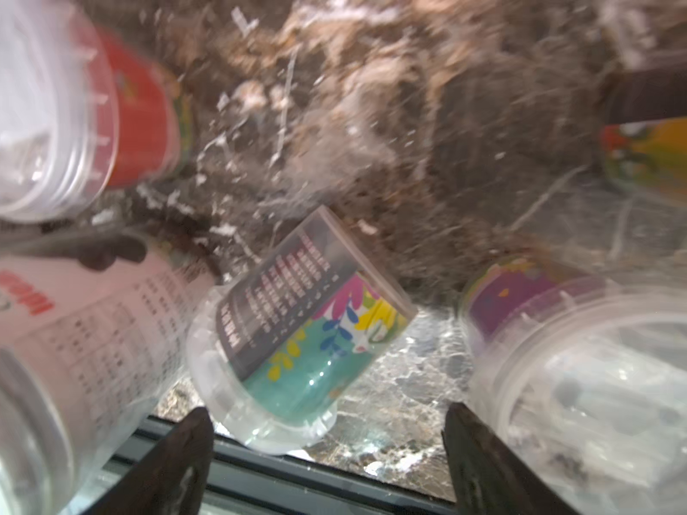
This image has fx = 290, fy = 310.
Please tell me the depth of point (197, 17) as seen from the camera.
121 millimeters
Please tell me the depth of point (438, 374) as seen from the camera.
154 millimeters
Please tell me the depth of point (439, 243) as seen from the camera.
135 millimeters
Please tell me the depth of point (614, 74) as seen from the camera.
112 millimeters
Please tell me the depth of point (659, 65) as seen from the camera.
109 millimeters
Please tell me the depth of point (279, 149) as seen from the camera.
132 millimeters
